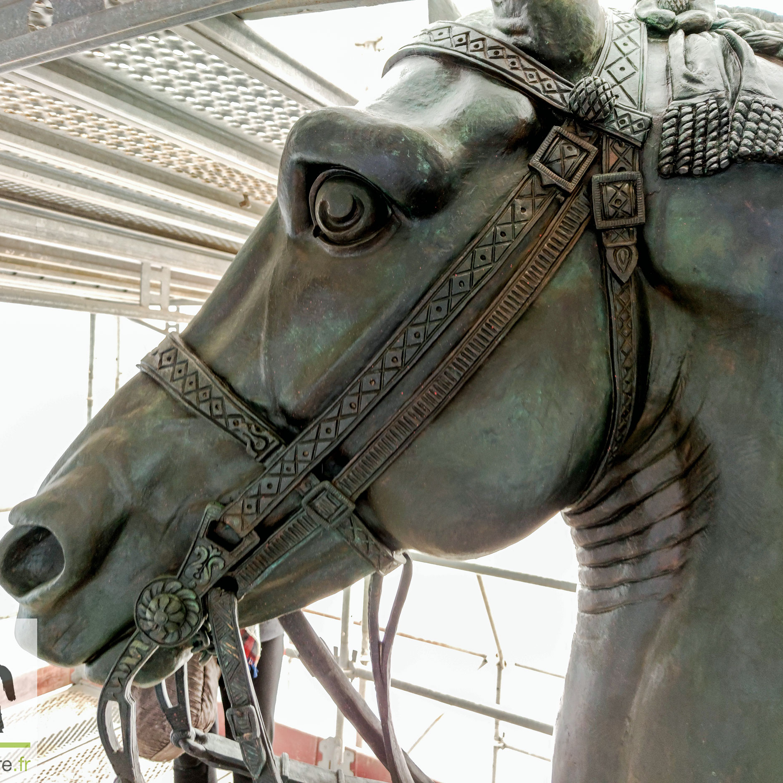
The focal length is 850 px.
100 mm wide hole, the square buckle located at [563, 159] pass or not yes
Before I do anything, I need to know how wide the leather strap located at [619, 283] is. ~39 mm
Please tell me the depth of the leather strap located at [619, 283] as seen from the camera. ~1050 mm
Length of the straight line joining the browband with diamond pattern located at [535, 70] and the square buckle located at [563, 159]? ~125 mm
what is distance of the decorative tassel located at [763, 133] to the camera ~992 mm
